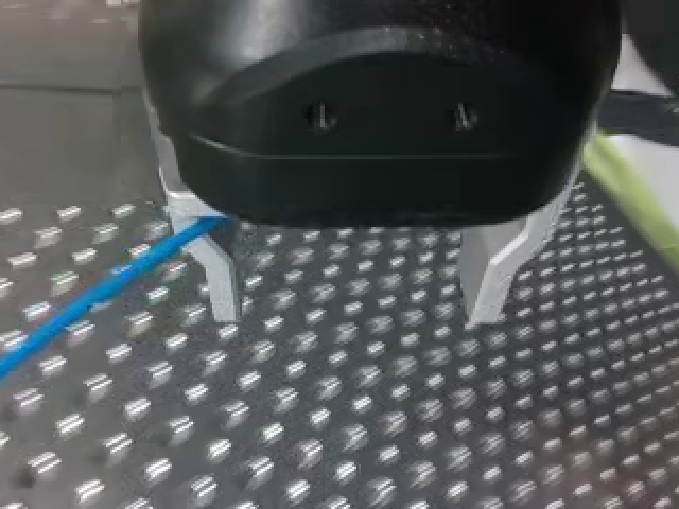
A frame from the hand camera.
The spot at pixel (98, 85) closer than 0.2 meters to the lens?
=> No.
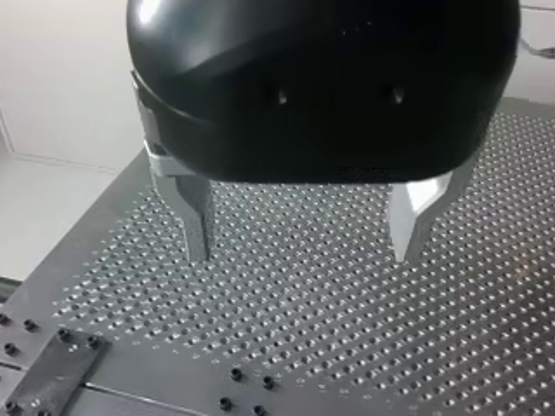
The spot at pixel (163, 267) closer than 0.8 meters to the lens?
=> Yes.
